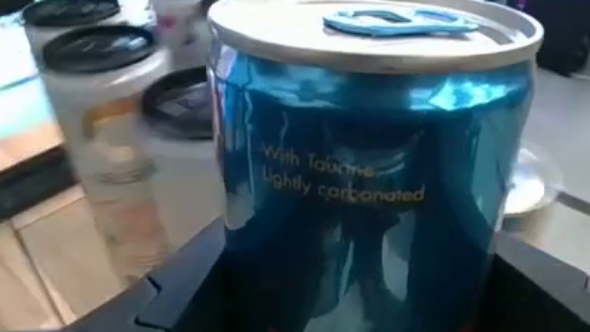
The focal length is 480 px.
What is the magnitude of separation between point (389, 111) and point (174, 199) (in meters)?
0.13

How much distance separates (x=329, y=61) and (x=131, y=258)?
237mm

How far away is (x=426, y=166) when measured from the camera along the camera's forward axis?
6.4cm

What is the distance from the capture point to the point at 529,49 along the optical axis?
6.5 cm

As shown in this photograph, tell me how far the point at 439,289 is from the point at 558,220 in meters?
1.82

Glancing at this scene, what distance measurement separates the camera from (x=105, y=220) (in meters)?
0.26

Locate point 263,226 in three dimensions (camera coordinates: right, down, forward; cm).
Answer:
(-0.5, 0.9, 7.4)

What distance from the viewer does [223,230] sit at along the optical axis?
0.312 feet

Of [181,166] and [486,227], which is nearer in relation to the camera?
[486,227]

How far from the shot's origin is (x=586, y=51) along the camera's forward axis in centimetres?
239.3

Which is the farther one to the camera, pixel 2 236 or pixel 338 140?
pixel 2 236

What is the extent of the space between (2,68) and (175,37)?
3008 millimetres

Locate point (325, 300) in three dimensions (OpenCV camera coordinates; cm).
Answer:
(0.5, 2.0, 7.4)

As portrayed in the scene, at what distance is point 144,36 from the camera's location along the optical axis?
9.02 inches

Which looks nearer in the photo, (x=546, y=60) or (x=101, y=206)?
(x=101, y=206)

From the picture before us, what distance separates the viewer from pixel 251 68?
0.216 ft

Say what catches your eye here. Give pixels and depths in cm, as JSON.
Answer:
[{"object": "blue canned beverage", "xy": [374, 168], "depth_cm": 6.4}]

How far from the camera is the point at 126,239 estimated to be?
260mm
